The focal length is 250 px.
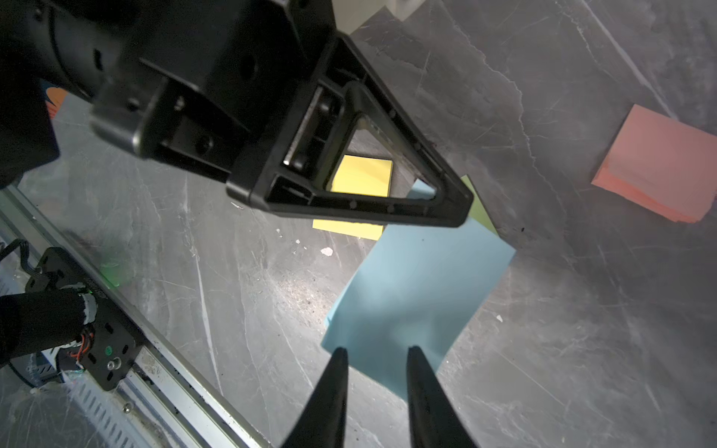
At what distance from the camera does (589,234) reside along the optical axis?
0.717ft

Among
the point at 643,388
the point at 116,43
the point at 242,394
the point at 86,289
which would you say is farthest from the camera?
the point at 86,289

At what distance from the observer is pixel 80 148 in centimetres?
36.4

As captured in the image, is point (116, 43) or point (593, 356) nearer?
point (116, 43)

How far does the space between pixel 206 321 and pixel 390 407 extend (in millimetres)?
223

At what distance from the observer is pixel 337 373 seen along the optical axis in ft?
0.26

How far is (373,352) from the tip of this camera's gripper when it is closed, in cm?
0.7

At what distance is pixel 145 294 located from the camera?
315mm

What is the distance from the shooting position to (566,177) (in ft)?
0.74

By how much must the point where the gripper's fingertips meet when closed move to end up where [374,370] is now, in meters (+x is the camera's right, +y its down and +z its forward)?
(0.001, 0.007, 0.007)

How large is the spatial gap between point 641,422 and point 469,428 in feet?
0.43

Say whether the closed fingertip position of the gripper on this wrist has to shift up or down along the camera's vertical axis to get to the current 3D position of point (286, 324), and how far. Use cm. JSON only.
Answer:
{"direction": "down", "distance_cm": 5.6}

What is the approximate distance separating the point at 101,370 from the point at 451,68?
0.52m

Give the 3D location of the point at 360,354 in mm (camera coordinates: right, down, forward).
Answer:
(-4, 51, 102)

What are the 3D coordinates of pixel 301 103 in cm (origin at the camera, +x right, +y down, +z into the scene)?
(-2.3, -3.6, 8.4)

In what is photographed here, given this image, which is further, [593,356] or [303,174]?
[593,356]

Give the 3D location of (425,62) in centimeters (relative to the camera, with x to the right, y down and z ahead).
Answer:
(5.8, -15.3, 26.6)

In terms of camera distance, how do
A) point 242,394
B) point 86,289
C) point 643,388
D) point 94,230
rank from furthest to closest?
point 94,230
point 86,289
point 242,394
point 643,388

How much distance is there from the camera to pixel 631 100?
222mm

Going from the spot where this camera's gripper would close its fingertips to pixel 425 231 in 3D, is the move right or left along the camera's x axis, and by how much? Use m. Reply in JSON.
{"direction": "right", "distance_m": 0.022}

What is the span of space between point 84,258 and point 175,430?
0.812 feet

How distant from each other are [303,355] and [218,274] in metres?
0.13

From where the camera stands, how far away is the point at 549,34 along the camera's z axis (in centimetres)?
24.2

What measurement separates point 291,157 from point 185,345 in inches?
12.80

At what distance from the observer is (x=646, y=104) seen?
0.22 metres

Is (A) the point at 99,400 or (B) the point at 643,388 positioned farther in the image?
(A) the point at 99,400

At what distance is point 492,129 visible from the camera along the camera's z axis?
24.4 centimetres
